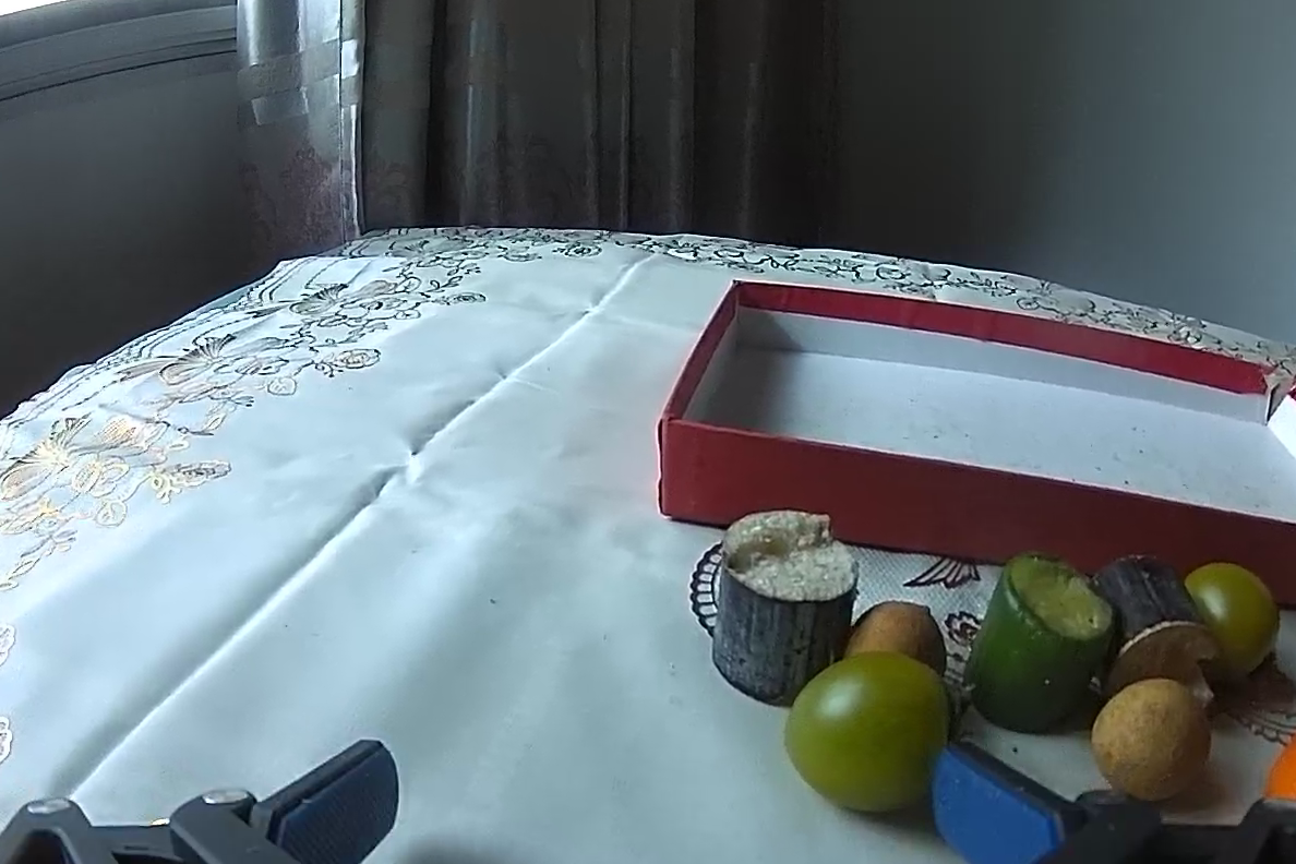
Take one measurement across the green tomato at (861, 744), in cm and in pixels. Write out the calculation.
Physical span ≈ 3.4 cm
Edges: (838, 808), (896, 651)
Apparent span = √((896 − 838)² + (808 − 651)²) = 167 px
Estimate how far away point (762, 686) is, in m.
0.20
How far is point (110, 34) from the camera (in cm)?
53.8
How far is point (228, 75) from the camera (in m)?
0.65
